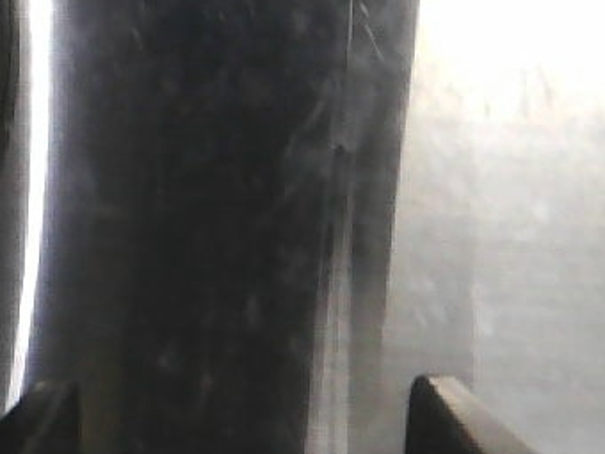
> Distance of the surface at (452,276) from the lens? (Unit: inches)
8.7in, roughly.
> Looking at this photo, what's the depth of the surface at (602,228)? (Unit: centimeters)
That's 21.9cm.
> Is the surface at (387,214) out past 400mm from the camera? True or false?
false
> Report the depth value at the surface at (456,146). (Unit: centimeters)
The surface at (456,146) sits about 22.0cm away.
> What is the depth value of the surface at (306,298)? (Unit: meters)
Roughly 0.220m from the viewpoint.
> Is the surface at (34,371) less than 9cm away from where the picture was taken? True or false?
false
